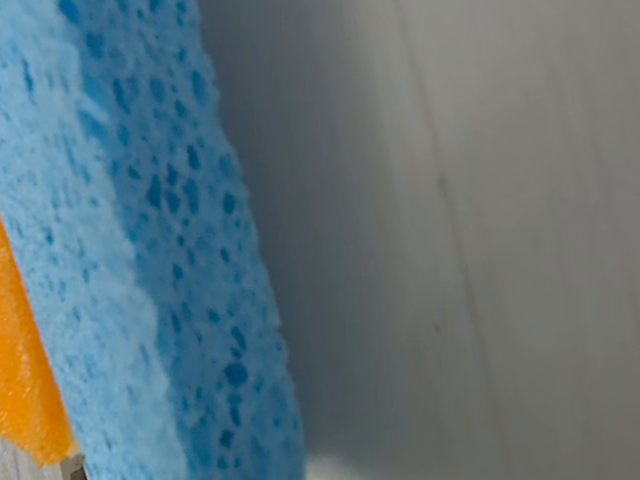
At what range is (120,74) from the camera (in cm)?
7.1

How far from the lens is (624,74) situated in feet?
0.225

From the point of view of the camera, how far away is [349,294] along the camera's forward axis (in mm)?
99

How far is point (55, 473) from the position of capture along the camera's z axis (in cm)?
36.2

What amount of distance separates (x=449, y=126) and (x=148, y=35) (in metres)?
0.038

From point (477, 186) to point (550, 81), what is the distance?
1.4 cm

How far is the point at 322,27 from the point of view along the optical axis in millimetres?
91

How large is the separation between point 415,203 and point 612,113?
26 millimetres

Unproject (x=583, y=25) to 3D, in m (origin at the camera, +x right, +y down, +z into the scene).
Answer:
(0.027, -0.021, 0.070)

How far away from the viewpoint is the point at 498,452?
0.289 feet

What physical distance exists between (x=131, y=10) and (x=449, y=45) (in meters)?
0.038

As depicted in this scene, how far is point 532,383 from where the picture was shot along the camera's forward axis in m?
0.083

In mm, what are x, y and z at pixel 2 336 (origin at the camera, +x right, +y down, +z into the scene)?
(-76, 21, 146)

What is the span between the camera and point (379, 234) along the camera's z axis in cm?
9.3

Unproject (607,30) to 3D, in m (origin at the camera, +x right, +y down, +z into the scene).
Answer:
(0.028, -0.020, 0.069)

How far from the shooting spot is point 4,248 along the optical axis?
13.7 centimetres
